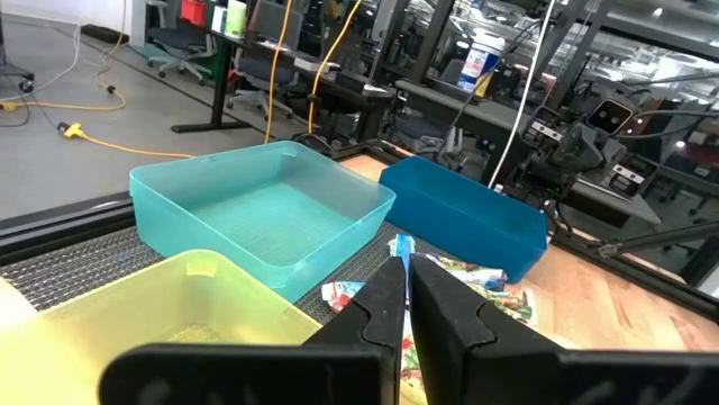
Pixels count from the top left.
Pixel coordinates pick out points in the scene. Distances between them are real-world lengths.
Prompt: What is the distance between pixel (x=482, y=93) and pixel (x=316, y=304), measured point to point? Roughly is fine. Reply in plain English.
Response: The distance is about 1054mm.

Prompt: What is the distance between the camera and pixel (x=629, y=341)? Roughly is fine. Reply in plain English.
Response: Roughly 488mm from the viewpoint.

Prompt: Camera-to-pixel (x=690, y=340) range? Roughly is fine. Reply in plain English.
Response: About 550mm from the camera.

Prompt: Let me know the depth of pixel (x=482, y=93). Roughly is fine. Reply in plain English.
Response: 1190mm, roughly.

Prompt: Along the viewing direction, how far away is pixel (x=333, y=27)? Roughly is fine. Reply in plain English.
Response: It's roughly 2834mm from the lens.

